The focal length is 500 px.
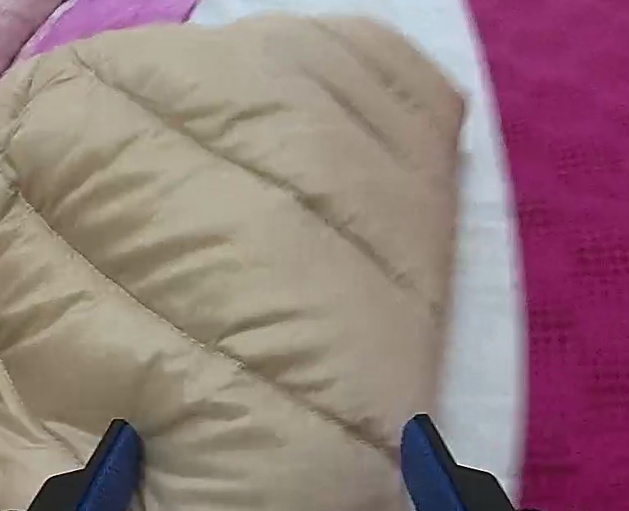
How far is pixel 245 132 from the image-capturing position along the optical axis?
15.1 cm

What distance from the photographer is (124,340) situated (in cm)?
12.7

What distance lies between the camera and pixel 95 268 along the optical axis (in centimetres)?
14.1

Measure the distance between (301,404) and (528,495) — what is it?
0.103 m

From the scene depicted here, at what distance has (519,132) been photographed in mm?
253

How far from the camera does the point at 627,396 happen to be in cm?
16.2

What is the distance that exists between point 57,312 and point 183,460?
59mm

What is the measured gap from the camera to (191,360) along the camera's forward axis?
12.4 centimetres

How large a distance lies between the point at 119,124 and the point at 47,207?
3.6 centimetres

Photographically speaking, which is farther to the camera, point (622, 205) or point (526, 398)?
point (622, 205)

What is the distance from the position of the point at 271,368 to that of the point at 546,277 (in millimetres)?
139

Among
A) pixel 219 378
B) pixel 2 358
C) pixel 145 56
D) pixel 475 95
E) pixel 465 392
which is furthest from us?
pixel 475 95

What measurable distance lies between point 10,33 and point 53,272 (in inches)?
34.98

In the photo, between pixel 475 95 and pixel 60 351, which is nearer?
pixel 60 351

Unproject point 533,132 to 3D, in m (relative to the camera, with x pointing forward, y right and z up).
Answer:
(0.249, 0.120, 0.069)

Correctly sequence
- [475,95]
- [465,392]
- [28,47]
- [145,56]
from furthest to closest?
1. [28,47]
2. [475,95]
3. [465,392]
4. [145,56]

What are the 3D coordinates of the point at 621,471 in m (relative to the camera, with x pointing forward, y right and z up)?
(0.147, 0.117, -0.076)

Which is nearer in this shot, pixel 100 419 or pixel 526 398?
pixel 100 419

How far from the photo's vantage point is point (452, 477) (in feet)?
0.288

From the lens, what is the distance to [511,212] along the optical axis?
22.3 centimetres

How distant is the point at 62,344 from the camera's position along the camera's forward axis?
130mm

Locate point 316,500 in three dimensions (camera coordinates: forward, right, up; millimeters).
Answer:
(112, 1, -60)

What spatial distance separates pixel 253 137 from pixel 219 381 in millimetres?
75
